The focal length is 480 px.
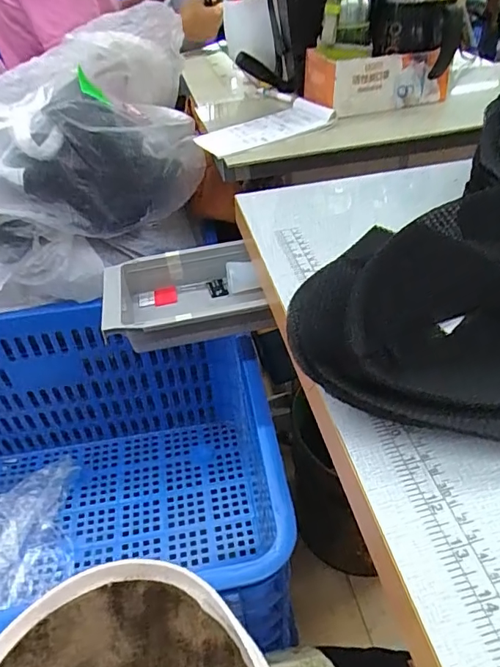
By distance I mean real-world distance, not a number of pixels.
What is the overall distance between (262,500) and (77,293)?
415 mm

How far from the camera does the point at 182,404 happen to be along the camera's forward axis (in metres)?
0.812

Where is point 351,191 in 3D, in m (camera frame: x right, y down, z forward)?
(0.127, -0.178, 0.602)

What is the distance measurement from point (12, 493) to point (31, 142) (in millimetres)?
516

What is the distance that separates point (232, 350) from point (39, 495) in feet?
1.203

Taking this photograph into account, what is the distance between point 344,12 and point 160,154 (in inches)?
12.55

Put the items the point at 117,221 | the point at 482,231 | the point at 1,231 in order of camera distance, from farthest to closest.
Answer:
the point at 117,221 > the point at 1,231 > the point at 482,231

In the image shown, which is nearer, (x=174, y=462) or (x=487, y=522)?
(x=487, y=522)

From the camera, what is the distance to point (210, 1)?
1207 mm

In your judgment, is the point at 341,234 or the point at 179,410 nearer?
the point at 341,234

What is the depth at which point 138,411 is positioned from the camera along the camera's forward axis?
80.7 centimetres

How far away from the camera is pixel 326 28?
66.3 centimetres

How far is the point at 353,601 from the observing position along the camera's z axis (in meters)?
0.918

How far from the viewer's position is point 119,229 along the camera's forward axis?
25.83 inches

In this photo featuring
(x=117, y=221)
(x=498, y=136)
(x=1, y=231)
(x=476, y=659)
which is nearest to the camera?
(x=476, y=659)

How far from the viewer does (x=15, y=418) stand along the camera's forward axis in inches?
29.93

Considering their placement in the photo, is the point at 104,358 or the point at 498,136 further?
the point at 104,358

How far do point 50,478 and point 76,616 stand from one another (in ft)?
1.812

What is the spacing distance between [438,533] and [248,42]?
1.019m

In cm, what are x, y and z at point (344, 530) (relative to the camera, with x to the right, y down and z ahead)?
(16.2, 33.8, 82.4)

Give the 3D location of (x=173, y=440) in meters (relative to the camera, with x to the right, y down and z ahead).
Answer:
(-0.132, 0.183, 0.825)

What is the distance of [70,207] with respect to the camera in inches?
23.01

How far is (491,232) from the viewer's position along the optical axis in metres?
0.368
